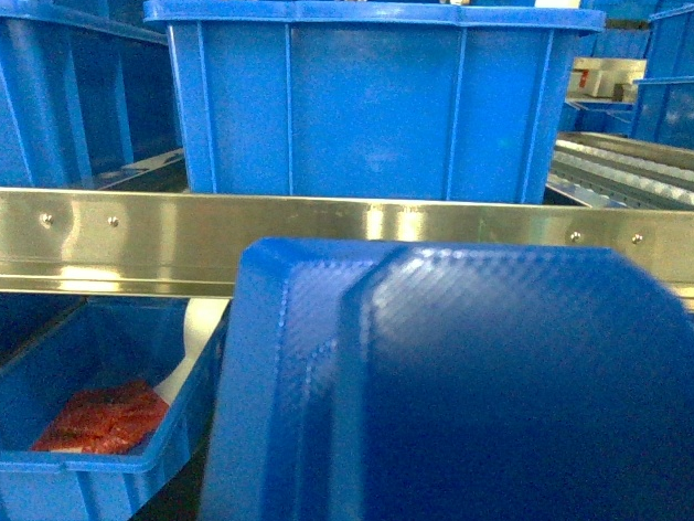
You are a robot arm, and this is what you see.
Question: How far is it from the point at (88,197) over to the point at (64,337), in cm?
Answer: 70.2 cm

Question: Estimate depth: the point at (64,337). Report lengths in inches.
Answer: 36.0 in

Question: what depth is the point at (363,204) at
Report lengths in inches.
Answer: 14.5 in

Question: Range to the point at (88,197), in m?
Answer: 0.357 m

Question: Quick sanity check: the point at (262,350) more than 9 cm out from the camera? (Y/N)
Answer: N

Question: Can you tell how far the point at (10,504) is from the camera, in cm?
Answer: 59.1 cm

